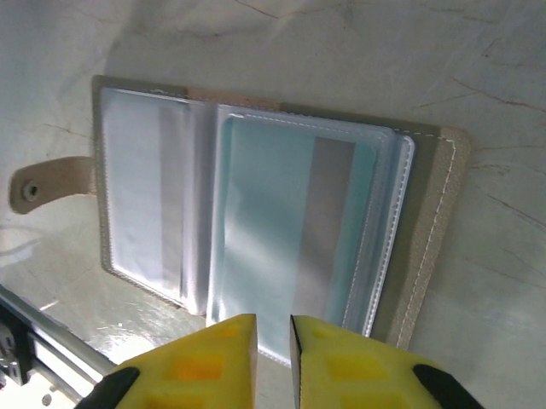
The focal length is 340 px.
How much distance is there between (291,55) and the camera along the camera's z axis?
11.0 cm

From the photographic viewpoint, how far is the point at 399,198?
0.096 m

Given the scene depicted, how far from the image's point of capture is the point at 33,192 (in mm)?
155

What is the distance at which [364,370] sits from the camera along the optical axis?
0.231 ft

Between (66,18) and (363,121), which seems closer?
(363,121)

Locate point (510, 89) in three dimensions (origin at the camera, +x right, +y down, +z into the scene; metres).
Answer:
(0.061, -0.029, 0.084)

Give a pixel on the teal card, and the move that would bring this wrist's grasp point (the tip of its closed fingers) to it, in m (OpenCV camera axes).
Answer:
(282, 230), offset (0.003, -0.026, 0.024)

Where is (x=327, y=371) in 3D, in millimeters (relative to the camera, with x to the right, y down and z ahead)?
(11, 32, 64)

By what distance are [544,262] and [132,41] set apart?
16.6 centimetres

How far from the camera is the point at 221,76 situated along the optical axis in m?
0.125

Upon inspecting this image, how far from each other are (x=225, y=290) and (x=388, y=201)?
0.252 ft

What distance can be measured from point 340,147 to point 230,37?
2.29 inches

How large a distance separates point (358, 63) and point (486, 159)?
0.148 feet

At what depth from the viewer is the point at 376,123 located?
0.333 ft

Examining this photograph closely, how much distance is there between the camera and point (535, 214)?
8.8 centimetres

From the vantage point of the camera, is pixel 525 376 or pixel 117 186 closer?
pixel 525 376

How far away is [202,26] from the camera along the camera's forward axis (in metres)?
0.123
